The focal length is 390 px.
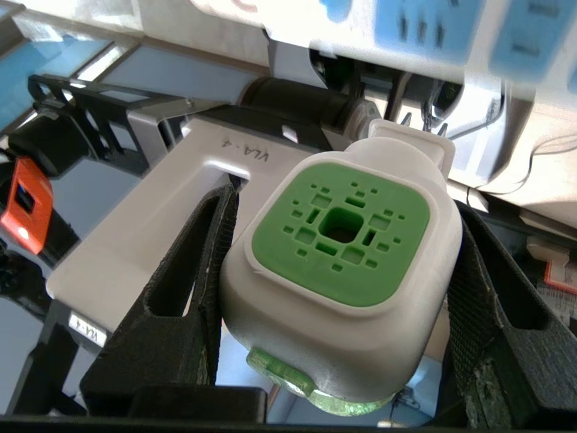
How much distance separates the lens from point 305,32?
0.163 m

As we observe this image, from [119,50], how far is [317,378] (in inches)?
70.27

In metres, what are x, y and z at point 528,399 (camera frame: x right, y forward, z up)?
(0.041, 0.065, -0.032)

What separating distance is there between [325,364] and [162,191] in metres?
0.365

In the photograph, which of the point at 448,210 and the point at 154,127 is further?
the point at 154,127

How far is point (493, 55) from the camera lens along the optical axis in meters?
0.129

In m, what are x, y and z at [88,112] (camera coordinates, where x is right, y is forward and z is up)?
(-0.302, 0.585, 0.156)

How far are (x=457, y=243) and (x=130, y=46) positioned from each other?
1784 millimetres

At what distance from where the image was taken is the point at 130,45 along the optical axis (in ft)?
5.196

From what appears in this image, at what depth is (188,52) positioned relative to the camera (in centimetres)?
154.4

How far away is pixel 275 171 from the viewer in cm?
41.7

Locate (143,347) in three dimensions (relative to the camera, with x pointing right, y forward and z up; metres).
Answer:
(-0.027, 0.073, -0.025)

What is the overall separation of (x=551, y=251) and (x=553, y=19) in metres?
0.276

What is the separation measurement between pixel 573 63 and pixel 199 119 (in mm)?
427

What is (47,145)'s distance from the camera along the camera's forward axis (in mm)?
573

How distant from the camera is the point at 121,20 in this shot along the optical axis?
5.339ft

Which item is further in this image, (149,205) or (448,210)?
(149,205)

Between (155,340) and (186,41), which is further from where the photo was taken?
(186,41)

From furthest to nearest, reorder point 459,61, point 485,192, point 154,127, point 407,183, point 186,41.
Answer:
point 186,41 → point 154,127 → point 485,192 → point 459,61 → point 407,183

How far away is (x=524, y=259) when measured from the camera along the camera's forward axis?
346 mm

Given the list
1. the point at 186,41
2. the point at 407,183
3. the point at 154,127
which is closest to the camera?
the point at 407,183

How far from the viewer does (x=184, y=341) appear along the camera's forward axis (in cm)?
7.4
